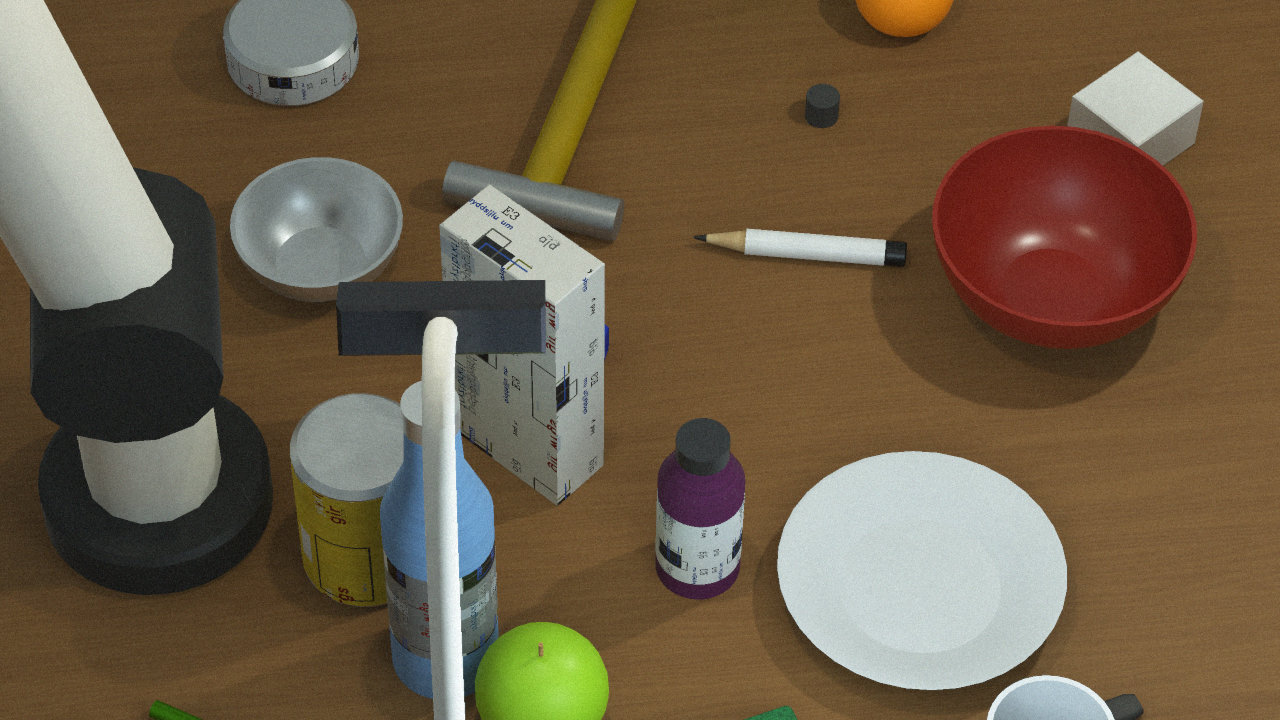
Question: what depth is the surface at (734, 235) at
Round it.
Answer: 7ft

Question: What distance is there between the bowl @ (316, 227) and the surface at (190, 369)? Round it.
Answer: 1ft

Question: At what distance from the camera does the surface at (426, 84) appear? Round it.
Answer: 7ft

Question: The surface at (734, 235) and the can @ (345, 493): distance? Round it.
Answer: 1ft

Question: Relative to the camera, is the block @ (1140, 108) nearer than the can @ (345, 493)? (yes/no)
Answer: No

